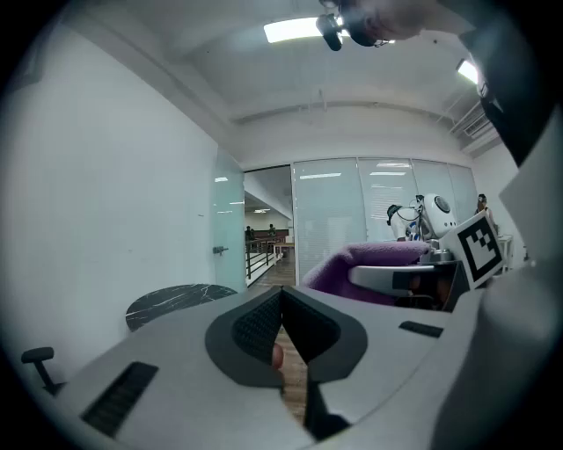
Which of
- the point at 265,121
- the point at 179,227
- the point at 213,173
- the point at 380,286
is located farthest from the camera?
the point at 265,121

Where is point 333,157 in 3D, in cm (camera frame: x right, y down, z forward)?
(91.4, -109.9, 201.5)

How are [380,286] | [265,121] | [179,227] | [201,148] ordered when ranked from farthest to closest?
[265,121]
[201,148]
[179,227]
[380,286]

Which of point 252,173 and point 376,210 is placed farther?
point 252,173

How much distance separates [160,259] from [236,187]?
160.5cm

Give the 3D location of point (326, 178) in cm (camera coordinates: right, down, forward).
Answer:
(77.9, -72.7, 206.4)

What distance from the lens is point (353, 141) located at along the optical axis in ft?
6.33

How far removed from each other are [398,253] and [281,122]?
2.87m

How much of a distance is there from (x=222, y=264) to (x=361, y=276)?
5.598ft

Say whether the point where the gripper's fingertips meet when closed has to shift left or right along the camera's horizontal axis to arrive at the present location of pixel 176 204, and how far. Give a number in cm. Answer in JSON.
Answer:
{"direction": "left", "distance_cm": 100.3}

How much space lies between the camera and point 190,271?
118.6 cm

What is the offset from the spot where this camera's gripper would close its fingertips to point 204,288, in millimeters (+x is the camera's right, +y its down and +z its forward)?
(-659, 522, 877)

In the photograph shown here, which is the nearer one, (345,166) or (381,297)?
(381,297)

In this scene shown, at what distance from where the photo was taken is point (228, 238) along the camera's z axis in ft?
6.13

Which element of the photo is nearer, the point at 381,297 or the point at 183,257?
the point at 381,297

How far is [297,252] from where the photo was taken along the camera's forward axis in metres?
2.09

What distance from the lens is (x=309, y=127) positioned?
6.856 feet

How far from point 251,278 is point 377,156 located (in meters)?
3.74

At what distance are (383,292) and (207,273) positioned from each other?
171.4 cm

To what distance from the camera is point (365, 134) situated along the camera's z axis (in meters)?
1.87

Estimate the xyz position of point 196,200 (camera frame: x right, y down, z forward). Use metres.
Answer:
(-0.935, -0.246, 1.339)

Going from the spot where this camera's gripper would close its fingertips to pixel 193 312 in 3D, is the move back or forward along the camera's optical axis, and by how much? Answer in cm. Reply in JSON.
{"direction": "back", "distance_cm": 5.0}

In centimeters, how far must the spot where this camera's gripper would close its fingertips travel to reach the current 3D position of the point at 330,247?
206.8

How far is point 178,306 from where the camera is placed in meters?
0.65

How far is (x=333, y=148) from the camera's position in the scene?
2.01 m

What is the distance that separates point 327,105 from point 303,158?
1273 millimetres

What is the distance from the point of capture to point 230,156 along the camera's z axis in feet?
6.45
